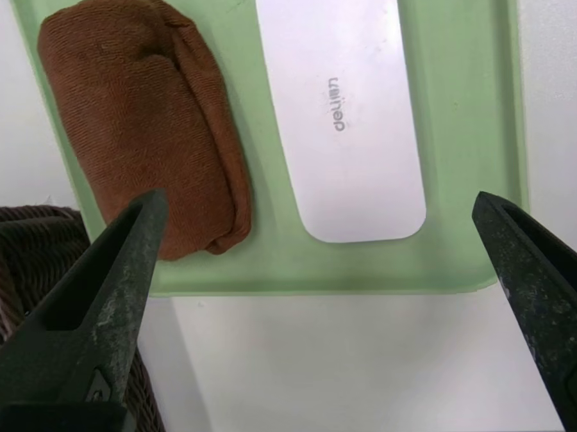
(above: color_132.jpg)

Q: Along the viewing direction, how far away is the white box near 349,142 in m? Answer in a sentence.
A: Its depth is about 0.177 m.
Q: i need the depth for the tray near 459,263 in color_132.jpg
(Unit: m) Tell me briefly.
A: Roughly 0.205 m.
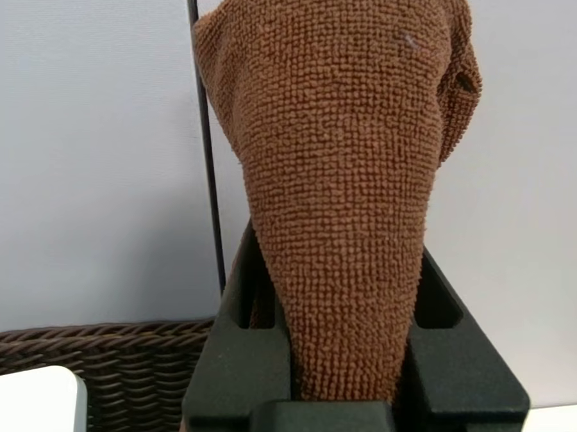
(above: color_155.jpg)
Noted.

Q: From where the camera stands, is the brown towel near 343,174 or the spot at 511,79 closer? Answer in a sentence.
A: The brown towel near 343,174 is nearer.
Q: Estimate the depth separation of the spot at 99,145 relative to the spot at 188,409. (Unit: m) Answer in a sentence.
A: The spot at 99,145 is farther by 0.124 m.
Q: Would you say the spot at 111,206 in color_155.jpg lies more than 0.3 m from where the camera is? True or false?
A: false
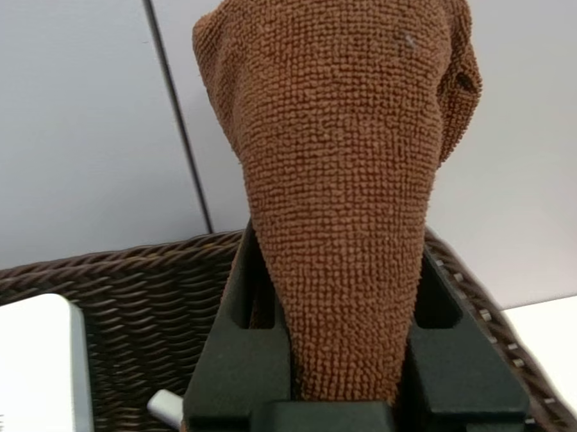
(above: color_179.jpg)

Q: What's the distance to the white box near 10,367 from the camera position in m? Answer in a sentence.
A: I'd estimate 0.190 m.
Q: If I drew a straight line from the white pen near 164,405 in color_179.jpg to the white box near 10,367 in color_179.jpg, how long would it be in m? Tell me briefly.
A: Straight line: 0.083 m.
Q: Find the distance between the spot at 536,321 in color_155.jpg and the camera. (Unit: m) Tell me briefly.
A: 0.260 m from the camera.
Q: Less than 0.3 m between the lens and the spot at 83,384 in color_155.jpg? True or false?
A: true
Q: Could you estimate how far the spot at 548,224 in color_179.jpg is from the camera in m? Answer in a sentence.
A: I'd estimate 0.263 m.
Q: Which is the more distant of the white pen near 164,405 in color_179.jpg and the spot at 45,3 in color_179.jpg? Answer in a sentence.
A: I think the white pen near 164,405 in color_179.jpg.
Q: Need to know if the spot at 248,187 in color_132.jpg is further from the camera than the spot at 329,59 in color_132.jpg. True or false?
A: true
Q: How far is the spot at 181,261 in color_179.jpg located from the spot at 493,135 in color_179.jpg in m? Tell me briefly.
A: Somewhere around 0.184 m.
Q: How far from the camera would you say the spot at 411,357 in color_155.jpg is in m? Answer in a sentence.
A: The depth is 0.073 m.
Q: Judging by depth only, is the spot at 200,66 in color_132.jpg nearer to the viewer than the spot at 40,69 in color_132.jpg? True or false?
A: true
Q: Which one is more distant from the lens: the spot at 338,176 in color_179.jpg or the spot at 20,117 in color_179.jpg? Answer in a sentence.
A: The spot at 20,117 in color_179.jpg lies farther out.
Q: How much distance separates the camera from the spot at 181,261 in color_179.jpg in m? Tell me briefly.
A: Estimated at 0.223 m.
